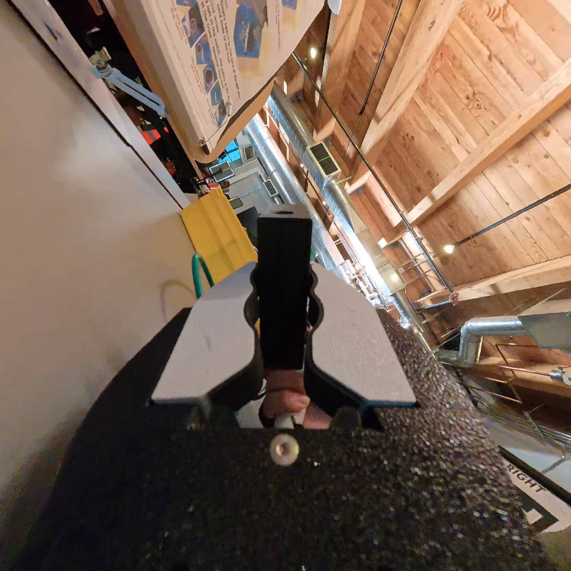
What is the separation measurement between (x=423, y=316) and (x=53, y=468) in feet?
15.956

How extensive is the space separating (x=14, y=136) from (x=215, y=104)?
31.3 centimetres

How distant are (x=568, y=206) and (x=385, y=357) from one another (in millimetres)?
3238

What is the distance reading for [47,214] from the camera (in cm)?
12.5

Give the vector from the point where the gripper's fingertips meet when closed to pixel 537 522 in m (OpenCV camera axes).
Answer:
(0.581, 0.558, 0.409)

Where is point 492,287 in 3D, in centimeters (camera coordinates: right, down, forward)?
(233.9, 2.2, 270.8)

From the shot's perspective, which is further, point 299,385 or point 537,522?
point 537,522

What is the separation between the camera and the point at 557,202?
2140 mm

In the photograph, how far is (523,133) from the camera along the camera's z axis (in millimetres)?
1980

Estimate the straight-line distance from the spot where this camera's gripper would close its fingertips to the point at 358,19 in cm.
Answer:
447.4

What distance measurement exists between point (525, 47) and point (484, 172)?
0.985m

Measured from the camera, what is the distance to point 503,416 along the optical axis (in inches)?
127.53

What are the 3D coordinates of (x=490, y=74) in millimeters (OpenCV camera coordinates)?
(1818, -1876, 2126)

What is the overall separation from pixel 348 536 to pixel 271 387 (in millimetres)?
183

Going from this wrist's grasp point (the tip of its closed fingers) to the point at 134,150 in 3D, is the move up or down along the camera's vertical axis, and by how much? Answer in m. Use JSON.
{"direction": "up", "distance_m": 0.216}

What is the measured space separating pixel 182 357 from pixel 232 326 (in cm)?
1.9

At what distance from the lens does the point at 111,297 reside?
0.142m

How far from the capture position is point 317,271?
116 mm

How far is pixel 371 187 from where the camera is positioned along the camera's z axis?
4.456 metres

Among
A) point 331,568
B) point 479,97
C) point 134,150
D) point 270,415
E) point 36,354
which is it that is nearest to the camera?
point 331,568

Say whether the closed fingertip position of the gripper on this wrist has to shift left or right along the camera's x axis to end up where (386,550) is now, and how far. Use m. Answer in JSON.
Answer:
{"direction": "right", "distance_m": 0.016}

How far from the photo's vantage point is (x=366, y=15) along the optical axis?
2.925 meters

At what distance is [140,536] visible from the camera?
0.039 meters

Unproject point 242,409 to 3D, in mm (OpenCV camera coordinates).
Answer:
(-48, 139, 267)

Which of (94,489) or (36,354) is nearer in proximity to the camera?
(94,489)

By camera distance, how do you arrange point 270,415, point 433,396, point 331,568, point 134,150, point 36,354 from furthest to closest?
point 134,150, point 270,415, point 36,354, point 433,396, point 331,568

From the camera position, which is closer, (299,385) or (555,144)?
(299,385)
